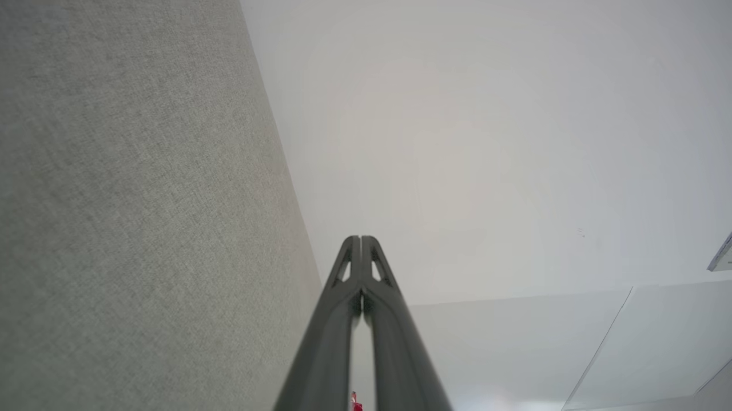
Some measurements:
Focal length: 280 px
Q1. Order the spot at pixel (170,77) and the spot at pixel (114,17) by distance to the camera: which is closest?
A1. The spot at pixel (114,17)

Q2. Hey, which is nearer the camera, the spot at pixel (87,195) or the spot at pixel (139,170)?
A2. The spot at pixel (87,195)

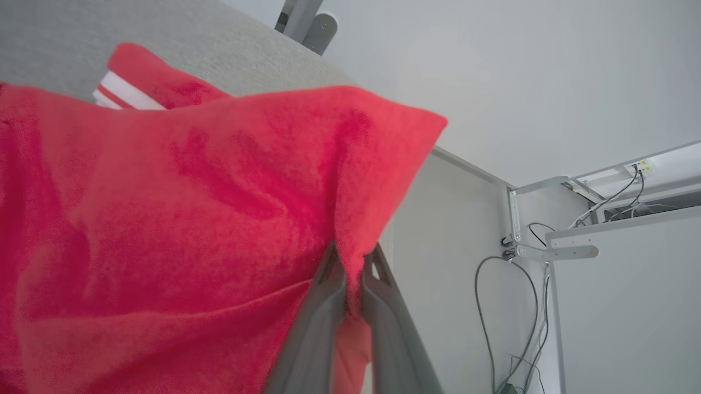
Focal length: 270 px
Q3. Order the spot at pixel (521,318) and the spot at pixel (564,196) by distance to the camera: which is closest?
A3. The spot at pixel (521,318)

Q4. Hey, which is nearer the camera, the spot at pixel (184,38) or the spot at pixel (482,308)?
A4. The spot at pixel (184,38)

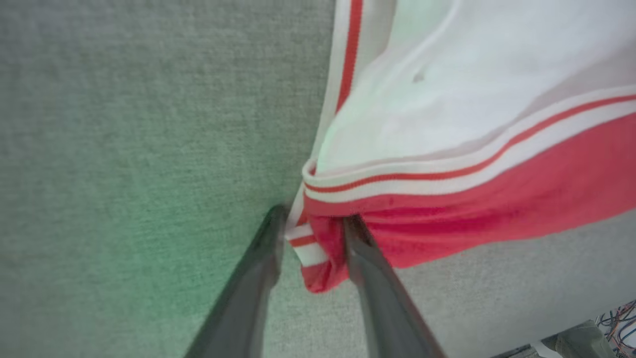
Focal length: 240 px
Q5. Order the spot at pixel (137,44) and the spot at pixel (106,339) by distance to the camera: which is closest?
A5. The spot at pixel (137,44)

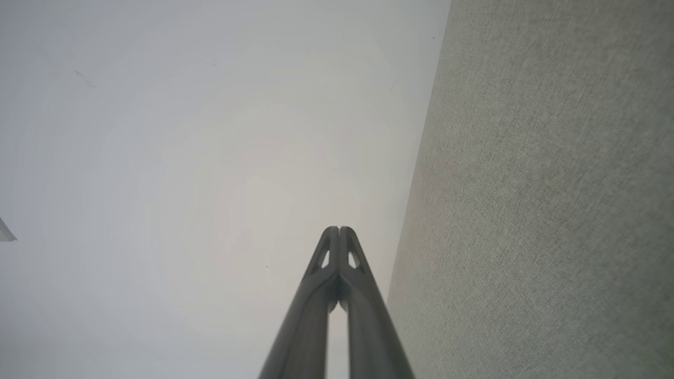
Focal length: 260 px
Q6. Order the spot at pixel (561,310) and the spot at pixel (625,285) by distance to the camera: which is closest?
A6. The spot at pixel (625,285)

